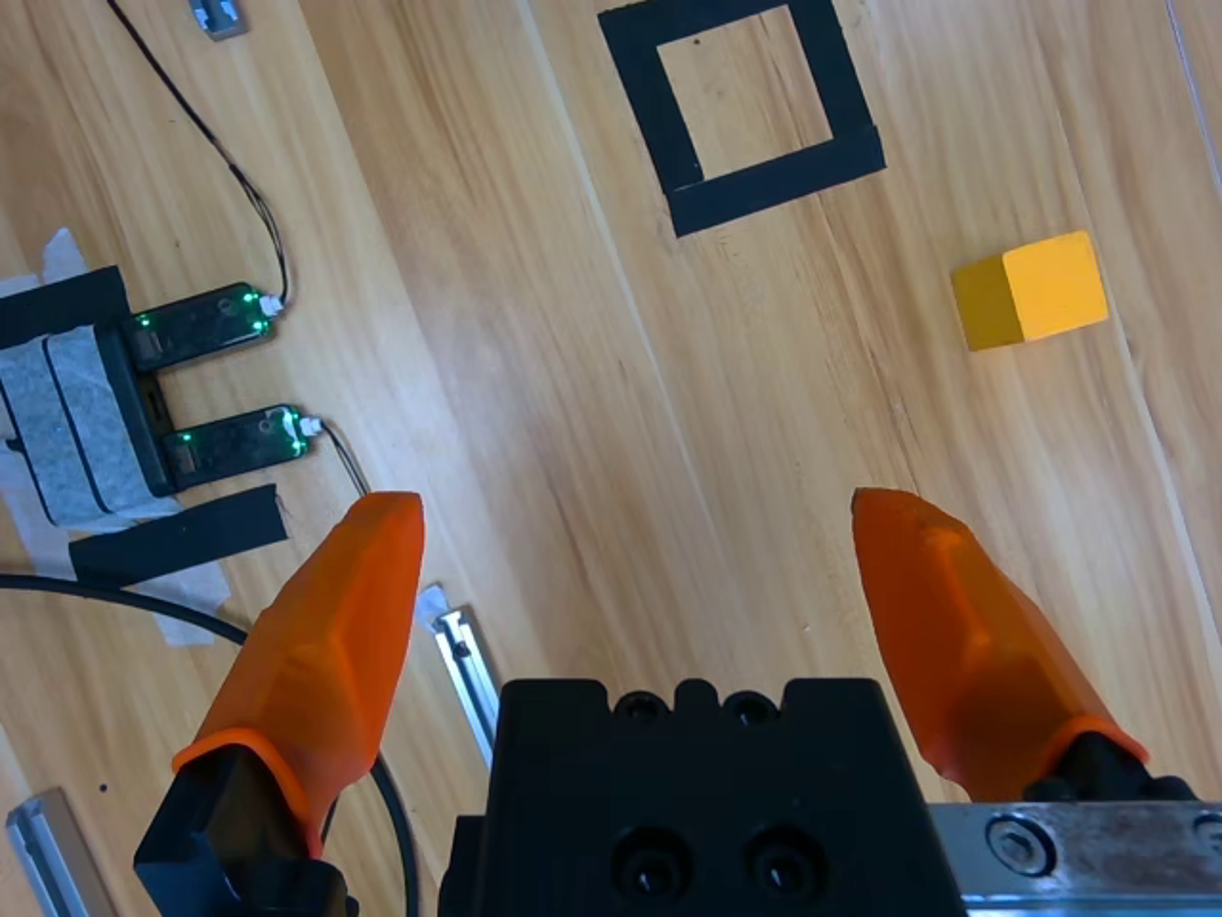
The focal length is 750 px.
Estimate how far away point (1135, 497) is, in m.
0.358
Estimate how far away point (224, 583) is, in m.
0.321
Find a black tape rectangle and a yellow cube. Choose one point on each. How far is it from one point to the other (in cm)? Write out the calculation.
Black tape rectangle: pixel (226, 526), depth ≈ 31.9 cm
Yellow cube: pixel (1037, 291), depth ≈ 30.6 cm
Gap across the image ≈ 35.5 cm
Depth gap = 31.9 - 30.6 = 1.3 cm
Total distance = √(gap across the image² + depth gap²) = √(35.5² + 1.3²) = 35.5 cm
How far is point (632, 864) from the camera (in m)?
0.066
